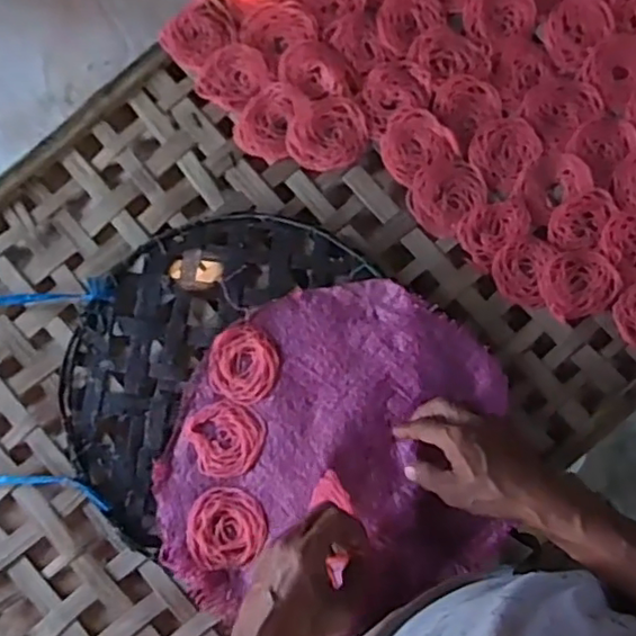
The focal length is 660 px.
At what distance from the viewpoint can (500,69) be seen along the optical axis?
0.694 metres

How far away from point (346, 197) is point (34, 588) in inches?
19.33

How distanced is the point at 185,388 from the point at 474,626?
384 mm

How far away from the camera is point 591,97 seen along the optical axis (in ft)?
2.222

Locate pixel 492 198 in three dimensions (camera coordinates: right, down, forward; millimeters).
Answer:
(176, -118, 672)

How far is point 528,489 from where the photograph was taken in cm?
48.0

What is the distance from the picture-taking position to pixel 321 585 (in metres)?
0.492

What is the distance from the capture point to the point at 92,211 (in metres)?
0.724

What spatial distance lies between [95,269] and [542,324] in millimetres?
447

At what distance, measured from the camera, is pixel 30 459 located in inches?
26.97

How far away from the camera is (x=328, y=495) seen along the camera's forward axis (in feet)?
1.952

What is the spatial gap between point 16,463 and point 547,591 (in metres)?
0.528

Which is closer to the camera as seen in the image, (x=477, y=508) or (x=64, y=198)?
(x=477, y=508)

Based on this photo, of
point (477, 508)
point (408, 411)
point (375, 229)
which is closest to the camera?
point (477, 508)

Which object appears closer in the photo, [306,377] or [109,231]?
[306,377]

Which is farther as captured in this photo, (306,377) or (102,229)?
(102,229)

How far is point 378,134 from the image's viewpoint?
0.696 metres

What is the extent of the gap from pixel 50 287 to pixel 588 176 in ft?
1.802

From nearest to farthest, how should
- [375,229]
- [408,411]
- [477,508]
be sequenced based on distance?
[477,508] < [408,411] < [375,229]

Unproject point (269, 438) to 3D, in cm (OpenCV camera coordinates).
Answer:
(-4.5, 11.7, 64.1)

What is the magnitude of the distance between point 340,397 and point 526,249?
23.5cm

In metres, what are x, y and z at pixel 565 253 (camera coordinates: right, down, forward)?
(0.244, -0.062, 0.643)

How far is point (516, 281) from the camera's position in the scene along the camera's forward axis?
64.9 centimetres
